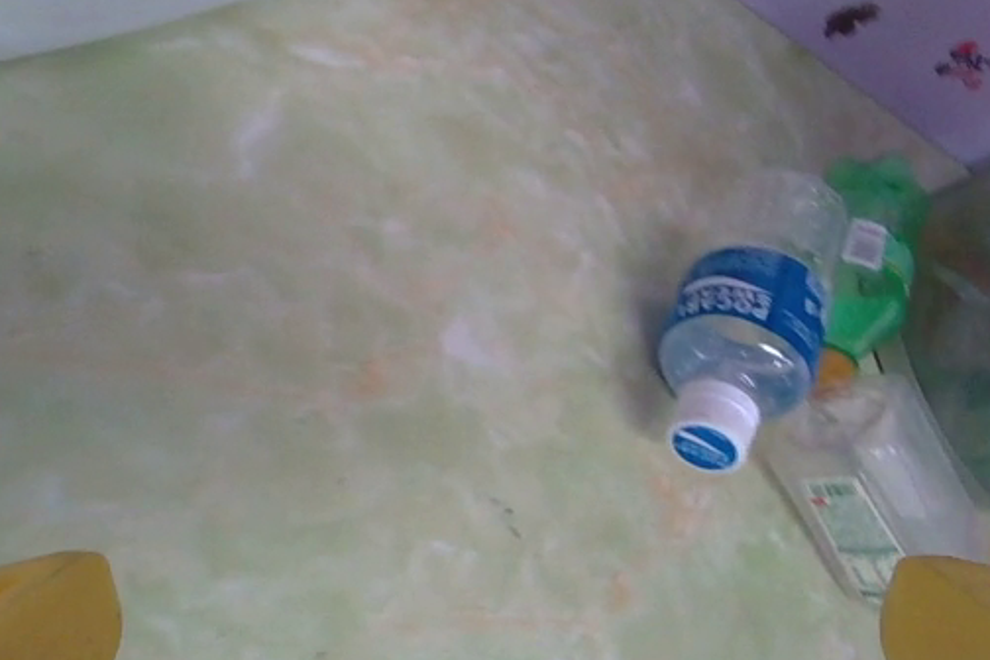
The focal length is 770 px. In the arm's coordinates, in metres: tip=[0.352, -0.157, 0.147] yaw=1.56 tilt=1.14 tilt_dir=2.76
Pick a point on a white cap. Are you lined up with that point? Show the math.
White cap: pixel (717, 417)
Spot straight below the gripper: (167, 624)
Offset right in the picture: about 0.167 m
Offset up in the picture: about 0.081 m
Picture right, in the arm's axes = (cos(yaw), sin(yaw)) = (cos(1.56), sin(1.56)) = (0.011, 1.000)
Picture up, in the arm's axes = (-sin(yaw), cos(yaw)) = (-1.000, 0.011)
Move = offset right * picture right + offset up * picture up = 0.167 * (0.011, 1.000) + 0.081 * (-1.000, 0.011) = (-0.079, 0.168) m
New position = tip + move = (0.352, -0.157) + (-0.079, 0.168) = (0.273, 0.011) m
Distance to move = sqrt((-0.079)^2 + 0.168^2) = 0.186 m
Lined up (within 0.02 m)? 0.186 >= 0.02, so no
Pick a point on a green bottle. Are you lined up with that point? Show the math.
Green bottle: pixel (888, 205)
Spot straight below the gripper: (167, 624)
Offset right in the picture: about 0.318 m
Offset up in the picture: about 0.232 m
Picture right, in the arm's axes = (cos(yaw), sin(yaw)) = (cos(1.56), sin(1.56)) = (0.011, 1.000)
Picture up, in the arm's axes = (-sin(yaw), cos(yaw)) = (-1.000, 0.011)
Move = offset right * picture right + offset up * picture up = 0.318 * (0.011, 1.000) + 0.232 * (-1.000, 0.011) = (-0.229, 0.321) m
New position = tip + move = (0.352, -0.157) + (-0.229, 0.321) = (0.123, 0.164) m
Distance to move = sqrt((-0.229)^2 + 0.321^2) = 0.394 m
Lined up (within 0.02 m)? 0.394 >= 0.02, so no
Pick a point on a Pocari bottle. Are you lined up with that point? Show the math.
Pocari bottle: pixel (739, 344)
Spot straight below the gripper: (167, 624)
Offset right in the picture: about 0.178 m
Offset up in the picture: about 0.111 m
Picture right, in the arm's axes = (cos(yaw), sin(yaw)) = (cos(1.56), sin(1.56)) = (0.011, 1.000)
Picture up, in the arm's axes = (-sin(yaw), cos(yaw)) = (-1.000, 0.011)
Move = offset right * picture right + offset up * picture up = 0.178 * (0.011, 1.000) + 0.111 * (-1.000, 0.011) = (-0.109, 0.179) m
New position = tip + move = (0.352, -0.157) + (-0.109, 0.179) = (0.243, 0.022) m
Distance to move = sqrt((-0.109)^2 + 0.179^2) = 0.210 m
Lined up (within 0.02 m)? 0.210 >= 0.02, so no
